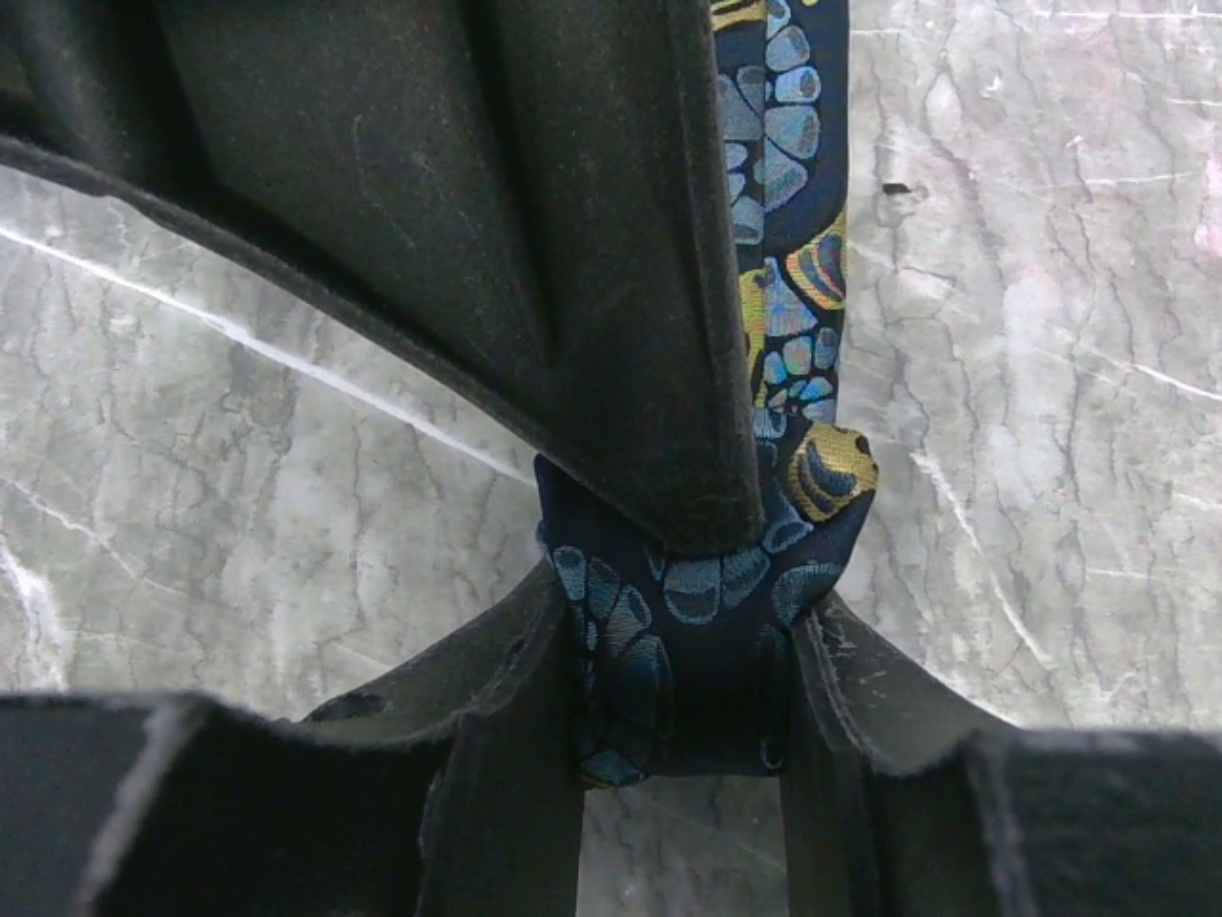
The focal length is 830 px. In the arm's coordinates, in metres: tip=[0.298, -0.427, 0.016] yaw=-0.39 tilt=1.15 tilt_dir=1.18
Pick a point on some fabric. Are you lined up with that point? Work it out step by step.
Fabric: at (682, 619)
Going straight down, the gripper lands at: (695, 560)
Error right in the picture ≈ 0.000 m
Error up in the picture ≈ -0.012 m
Picture right, in the arm's axes = (cos(yaw), sin(yaw)) = (cos(-0.39), sin(-0.39)) = (0.925, -0.380)
Picture up, in the arm's axes = (-sin(yaw), cos(yaw)) = (0.380, 0.925)
Move = error right × picture right + error up × picture up = 0.000 × (0.925, -0.380) + (-0.012) × (0.380, 0.925) = (-0.005, -0.011) m
Goal = tip + move = (0.298, -0.427) + (-0.005, -0.011) = (0.293, -0.438) m
Distance to move = √((-0.005)² + (-0.011)²) = 0.012 m
Lined up (within 0.02 m)? 0.012 < 0.02, so yes
